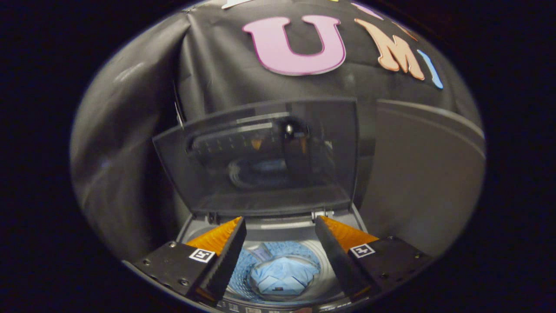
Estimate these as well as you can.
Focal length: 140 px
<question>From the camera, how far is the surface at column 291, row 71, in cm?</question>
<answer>29.6 centimeters</answer>
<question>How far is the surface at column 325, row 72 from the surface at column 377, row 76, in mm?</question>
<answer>174 millimeters</answer>
